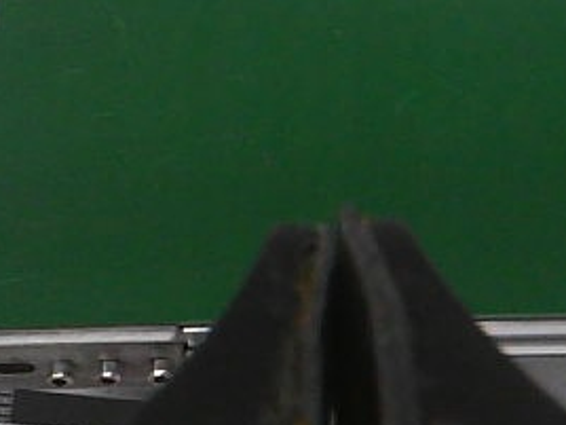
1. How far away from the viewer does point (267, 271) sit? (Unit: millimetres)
103 mm
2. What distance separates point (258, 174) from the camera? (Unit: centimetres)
34.4 cm
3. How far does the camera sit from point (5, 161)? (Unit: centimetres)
34.5 cm
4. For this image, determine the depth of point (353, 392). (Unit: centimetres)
10.5 cm
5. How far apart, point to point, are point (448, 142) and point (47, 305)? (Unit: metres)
0.140 m
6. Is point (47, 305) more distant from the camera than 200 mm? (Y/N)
Y
